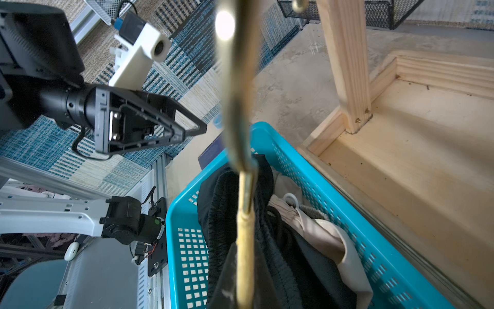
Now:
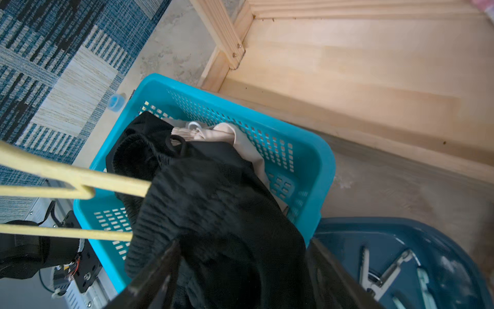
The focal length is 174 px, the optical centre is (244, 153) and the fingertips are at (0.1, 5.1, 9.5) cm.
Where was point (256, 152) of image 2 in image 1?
[363, 276]
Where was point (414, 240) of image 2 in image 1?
out of view
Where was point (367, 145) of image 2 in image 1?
out of view
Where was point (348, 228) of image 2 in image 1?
out of view
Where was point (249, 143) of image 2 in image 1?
[360, 265]
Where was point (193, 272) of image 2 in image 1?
out of view
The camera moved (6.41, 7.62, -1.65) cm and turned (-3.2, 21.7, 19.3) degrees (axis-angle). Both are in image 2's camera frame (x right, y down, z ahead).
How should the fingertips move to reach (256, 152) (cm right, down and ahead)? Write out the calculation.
Same point in image 1: (363, 276)
Lens distortion: small, but non-square pixels can throw off triangulation
Estimated depth ≈ 24.6 cm
Right of the camera = (x − centre x) × depth / focal length = (256 − 244) × 24.6 / 174 = 1.7 cm
Down from the camera = (y − centre y) × depth / focal length = (152 − 153) × 24.6 / 174 = -0.1 cm
Offset = (right, down, depth) − fingertips = (1.7, -0.1, 24.6) − (0.1, 5.1, 9.5) = (1.6, -5.2, 15.1) cm
Between the fingers? no
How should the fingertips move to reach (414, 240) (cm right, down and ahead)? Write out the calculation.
Same point in image 1: out of view, so can't triangulate
Estimated depth ≈ 18.9 cm
Right of the camera ≈ 18.6 cm
Down from the camera ≈ 8.9 cm
Offset = (right, down, depth) − fingertips = (18.6, 8.9, 18.9) − (0.1, 5.1, 9.5) = (18.5, 3.8, 9.4) cm
Between the fingers? no
